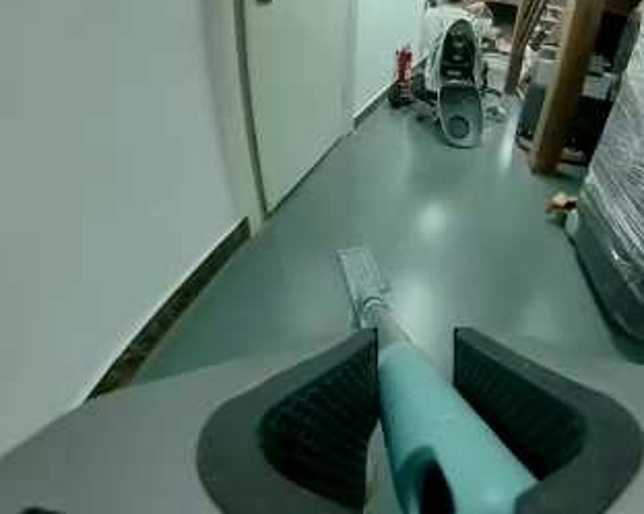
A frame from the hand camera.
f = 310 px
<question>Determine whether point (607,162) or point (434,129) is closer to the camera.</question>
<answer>point (607,162)</answer>
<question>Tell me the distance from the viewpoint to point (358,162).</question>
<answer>179.0 cm</answer>
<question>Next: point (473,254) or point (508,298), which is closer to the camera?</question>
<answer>point (508,298)</answer>
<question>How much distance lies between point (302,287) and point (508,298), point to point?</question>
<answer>73.2 cm</answer>
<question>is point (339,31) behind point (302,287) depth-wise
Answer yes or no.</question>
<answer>yes</answer>
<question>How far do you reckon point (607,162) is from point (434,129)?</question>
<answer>149.0 cm</answer>
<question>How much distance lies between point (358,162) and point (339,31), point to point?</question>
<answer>76.9 cm</answer>
